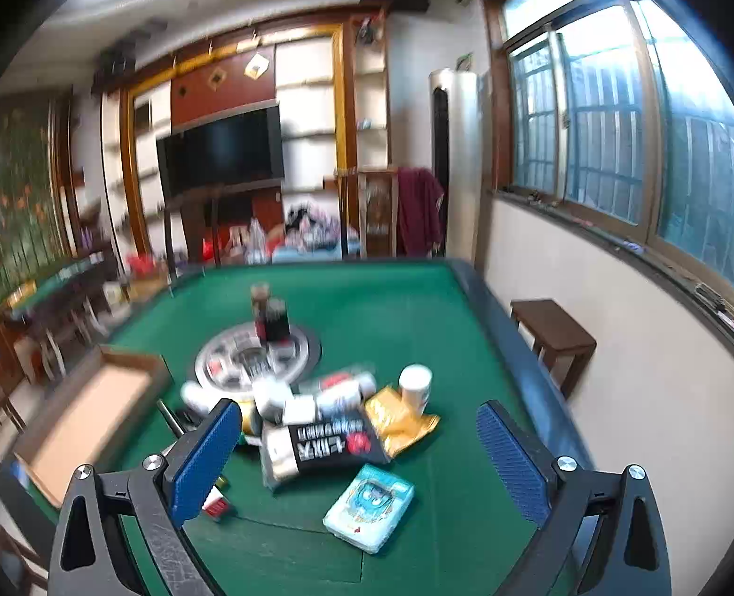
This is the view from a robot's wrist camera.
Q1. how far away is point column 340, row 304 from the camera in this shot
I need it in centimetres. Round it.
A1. Approximately 55 cm.

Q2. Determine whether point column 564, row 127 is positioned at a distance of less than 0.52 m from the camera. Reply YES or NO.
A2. NO

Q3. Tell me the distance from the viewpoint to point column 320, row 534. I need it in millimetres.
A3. I'd say 177 mm.

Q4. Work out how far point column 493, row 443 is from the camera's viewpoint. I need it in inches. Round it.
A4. 3 in or so.

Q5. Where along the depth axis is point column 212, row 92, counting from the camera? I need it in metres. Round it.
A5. Somewhere near 1.75 m.

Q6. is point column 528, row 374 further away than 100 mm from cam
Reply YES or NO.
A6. YES

